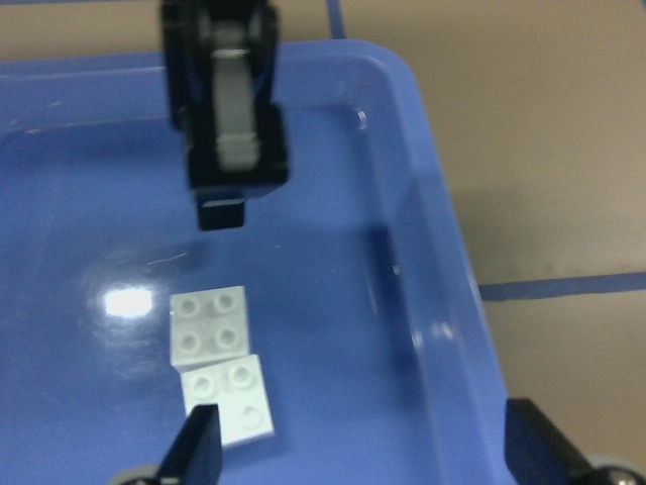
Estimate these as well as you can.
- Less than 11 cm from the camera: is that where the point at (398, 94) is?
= No.
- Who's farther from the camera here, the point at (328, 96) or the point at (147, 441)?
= point at (328, 96)
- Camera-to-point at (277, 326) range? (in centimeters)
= 22.6
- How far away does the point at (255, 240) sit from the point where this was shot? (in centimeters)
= 24.6
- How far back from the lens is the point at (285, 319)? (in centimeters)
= 22.7
